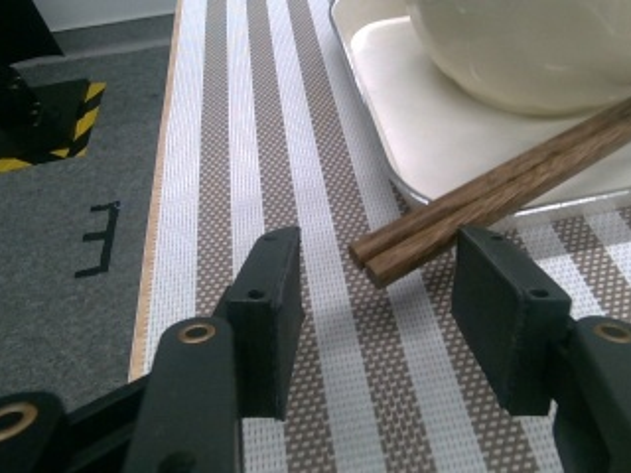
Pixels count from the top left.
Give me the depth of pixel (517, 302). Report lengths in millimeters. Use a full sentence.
Pixel (517, 302) sits 68 millimeters from the camera.
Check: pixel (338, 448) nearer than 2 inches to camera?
no
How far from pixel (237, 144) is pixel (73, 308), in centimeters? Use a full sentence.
The estimated distance from pixel (237, 144) to pixel (73, 308) is 82 centimeters.
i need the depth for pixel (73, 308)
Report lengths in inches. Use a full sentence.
Relative to the camera, pixel (73, 308) sits at a depth of 33 inches.
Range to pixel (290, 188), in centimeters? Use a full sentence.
The z-distance from the camera to pixel (290, 188) is 15 centimeters.
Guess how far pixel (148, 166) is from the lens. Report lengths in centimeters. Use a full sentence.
Seen from the camera, pixel (148, 166) lies at a depth of 107 centimeters.
